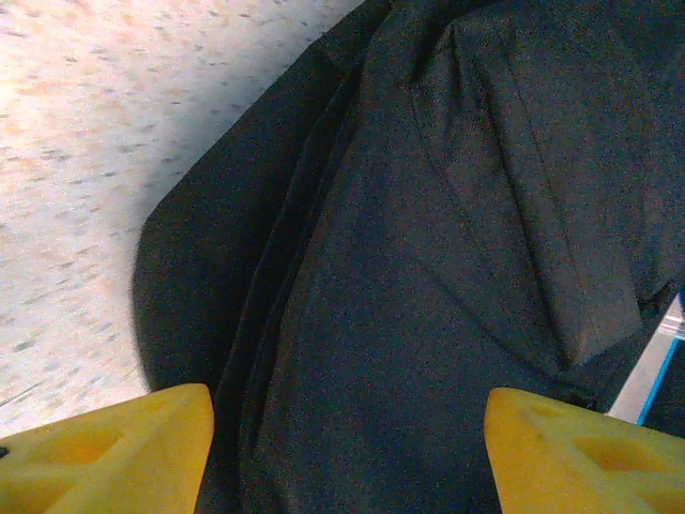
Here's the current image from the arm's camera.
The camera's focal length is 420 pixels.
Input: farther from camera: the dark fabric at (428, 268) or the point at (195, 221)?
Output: dark fabric at (428, 268)
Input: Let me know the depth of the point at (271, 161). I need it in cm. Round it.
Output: 18
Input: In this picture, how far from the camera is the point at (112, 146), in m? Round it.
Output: 0.16
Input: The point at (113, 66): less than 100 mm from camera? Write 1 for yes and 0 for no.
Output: 0
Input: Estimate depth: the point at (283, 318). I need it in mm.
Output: 164
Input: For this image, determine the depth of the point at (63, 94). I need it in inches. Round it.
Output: 6
